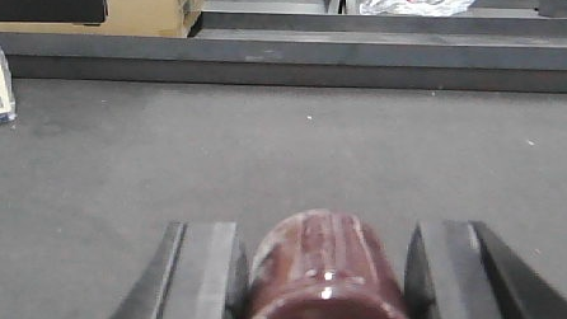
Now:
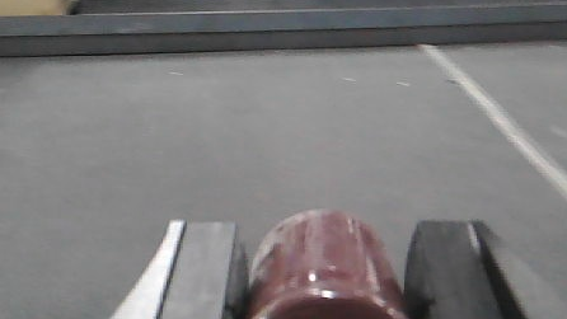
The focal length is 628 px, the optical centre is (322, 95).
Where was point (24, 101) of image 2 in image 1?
[135, 142]
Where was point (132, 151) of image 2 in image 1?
[257, 231]
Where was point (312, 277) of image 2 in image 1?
moved
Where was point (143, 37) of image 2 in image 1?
[270, 66]
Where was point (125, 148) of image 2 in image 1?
[248, 225]
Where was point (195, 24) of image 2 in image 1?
[332, 54]
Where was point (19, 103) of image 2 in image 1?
[129, 145]
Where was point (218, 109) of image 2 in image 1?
[360, 173]
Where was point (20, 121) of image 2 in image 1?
[128, 171]
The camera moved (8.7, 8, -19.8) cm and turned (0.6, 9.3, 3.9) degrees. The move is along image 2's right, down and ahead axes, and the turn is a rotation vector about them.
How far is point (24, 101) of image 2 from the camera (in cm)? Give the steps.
Same point in image 1: (135, 142)
Lens distortion: small
Corrected for the turn = (135, 142) rotated by (-0.6, -9.3, -3.9) degrees = (21, 169)
Parallax in y = 169 - 101 = 68 px
Pixels from centre = 169 - 95 = 74 px
Depth = (focal length * move down - pixels from centre * move ahead) / parallax = (628 * 8 - 74 * (-19.8)) / 68 = (5024 - (-1465.2)) / 68 = 6489.2 / 68 = 95.4 cm
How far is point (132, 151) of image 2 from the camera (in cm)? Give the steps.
Same point in image 1: (257, 231)
Lens distortion: small
Corrected for the turn = (257, 231) rotated by (-0.6, -9.3, -3.9) degrees = (161, 250)
Parallax in y = 250 - 151 = 99 px
Pixels from centre = 250 - 95 = 155 px
Depth = (focal length * move down - pixels from centre * move ahead) / parallax = (628 * 8 - 155 * (-19.8)) / 99 = (5024 - (-3069)) / 99 = 8093 / 99 = 81.7 cm
